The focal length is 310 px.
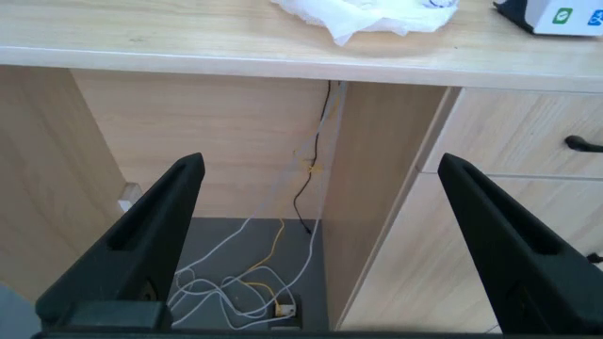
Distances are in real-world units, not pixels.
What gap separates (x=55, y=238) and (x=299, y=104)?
0.752 metres

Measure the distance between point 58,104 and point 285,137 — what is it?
24.00 inches

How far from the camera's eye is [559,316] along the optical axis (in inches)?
2.78

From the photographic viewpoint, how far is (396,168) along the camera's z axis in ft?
1.632

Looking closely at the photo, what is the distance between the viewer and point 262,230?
49.38 inches

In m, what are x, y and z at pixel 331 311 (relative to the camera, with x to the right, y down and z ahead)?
(0.101, 0.445, 1.017)

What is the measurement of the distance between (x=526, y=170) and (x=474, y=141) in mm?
126

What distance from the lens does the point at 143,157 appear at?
1.056 m

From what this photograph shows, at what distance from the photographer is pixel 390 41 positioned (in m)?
0.350

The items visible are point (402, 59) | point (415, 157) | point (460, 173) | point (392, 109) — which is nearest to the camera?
point (460, 173)

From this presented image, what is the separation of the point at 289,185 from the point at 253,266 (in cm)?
33.1

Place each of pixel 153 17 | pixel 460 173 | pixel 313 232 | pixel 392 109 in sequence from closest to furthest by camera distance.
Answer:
pixel 460 173 < pixel 153 17 < pixel 392 109 < pixel 313 232

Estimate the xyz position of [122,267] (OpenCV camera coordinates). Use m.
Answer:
(-0.043, 0.022, 0.075)

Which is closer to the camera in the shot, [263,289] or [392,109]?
[392,109]

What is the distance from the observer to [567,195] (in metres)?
0.509

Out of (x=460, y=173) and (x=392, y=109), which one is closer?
(x=460, y=173)

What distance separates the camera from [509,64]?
0.332 metres

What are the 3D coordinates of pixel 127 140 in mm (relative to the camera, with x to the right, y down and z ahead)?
(-559, -113, 1001)

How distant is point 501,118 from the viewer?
0.372 m

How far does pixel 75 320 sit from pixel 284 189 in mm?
1108

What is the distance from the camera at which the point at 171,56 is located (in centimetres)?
30.8

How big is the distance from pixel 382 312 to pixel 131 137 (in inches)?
35.86

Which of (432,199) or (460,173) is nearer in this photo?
(460,173)
